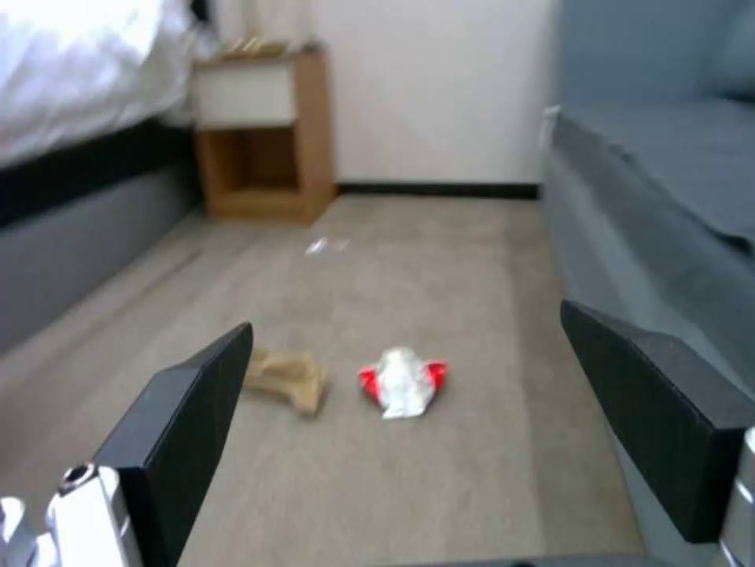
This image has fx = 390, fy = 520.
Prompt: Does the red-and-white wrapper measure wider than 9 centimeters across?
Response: Yes.

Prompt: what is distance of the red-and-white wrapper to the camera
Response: 65.8 centimeters.

